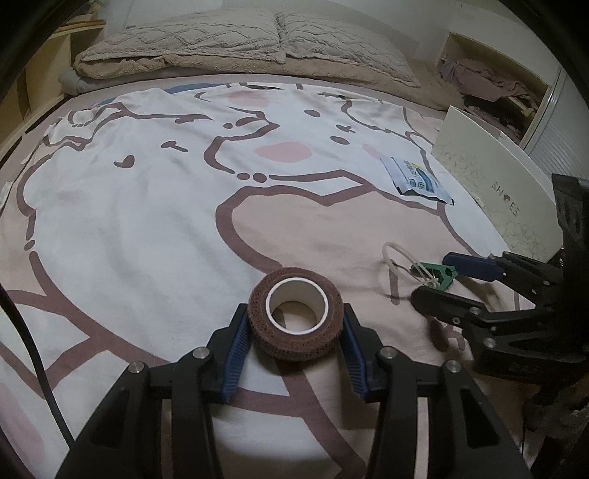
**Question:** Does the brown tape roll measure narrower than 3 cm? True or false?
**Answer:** False.

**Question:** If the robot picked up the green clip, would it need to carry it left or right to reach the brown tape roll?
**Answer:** Left.

